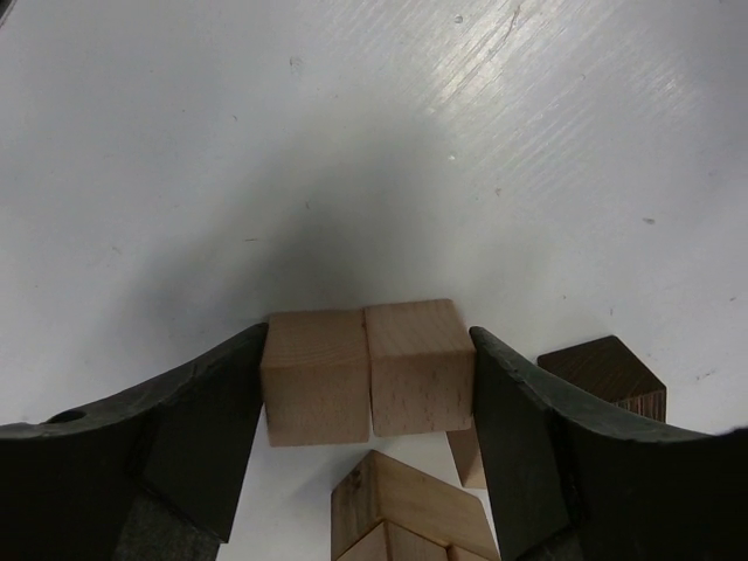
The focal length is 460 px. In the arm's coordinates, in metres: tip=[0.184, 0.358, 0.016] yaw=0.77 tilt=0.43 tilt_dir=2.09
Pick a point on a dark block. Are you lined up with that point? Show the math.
Dark block: pixel (601, 367)
Going straight down, the gripper lands at: (367, 335)
Error right in the image ≈ 0.079 m
Error up in the image ≈ -0.014 m
Image right, in the arm's axes = (cos(yaw), sin(yaw)) = (cos(0.77), sin(0.77)) = (0.718, 0.696)
Image up, in the arm's axes = (-sin(yaw), cos(yaw)) = (-0.696, 0.718)
Move = error right × image right + error up × image up = 0.079 × (0.718, 0.696) + (-0.014) × (-0.696, 0.718) = (0.066, 0.045) m
Goal = tip + move = (0.184, 0.358) + (0.066, 0.045) = (0.250, 0.403) m
Distance to move = √(0.066² + 0.045²) = 0.080 m
Lined up (within 0.02 m)? 0.080 ≥ 0.02, so no
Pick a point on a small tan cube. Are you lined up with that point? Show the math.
Small tan cube: pixel (422, 351)
Going straight down, the gripper lands at: (367, 335)
Error right in the image ≈ 0.014 m
Error up in the image ≈ 0.007 m (measured in the arm's xy plane; from this camera angle, the point appears below the landing spot)
Image right, in the arm's axes = (cos(yaw), sin(yaw)) = (cos(0.77), sin(0.77)) = (0.718, 0.696)
Image up, in the arm's axes = (-sin(yaw), cos(yaw)) = (-0.696, 0.718)
Move = error right × image right + error up × image up = 0.014 × (0.718, 0.696) + 0.007 × (-0.696, 0.718) = (0.005, 0.015) m
Goal = tip + move = (0.184, 0.358) + (0.005, 0.015) = (0.189, 0.373) m
Distance to move = √(0.005² + 0.015²) = 0.016 m
Lined up (within 0.02 m)? 0.016 < 0.02, so yes
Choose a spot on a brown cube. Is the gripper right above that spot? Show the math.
Brown cube: pixel (382, 490)
Going straight down, the gripper lands at: (367, 335)
Error right in the image ≈ 0.003 m
Error up in the image ≈ -0.059 m
Image right, in the arm's axes = (cos(yaw), sin(yaw)) = (cos(0.77), sin(0.77)) = (0.718, 0.696)
Image up, in the arm's axes = (-sin(yaw), cos(yaw)) = (-0.696, 0.718)
Move = error right × image right + error up × image up = 0.003 × (0.718, 0.696) + (-0.059) × (-0.696, 0.718) = (0.043, -0.040) m
Goal = tip + move = (0.184, 0.358) + (0.043, -0.040) = (0.227, 0.318) m
Distance to move = √(0.043² + (-0.040)²) = 0.059 m
Lined up (within 0.02 m)? 0.059 ≥ 0.02, so no
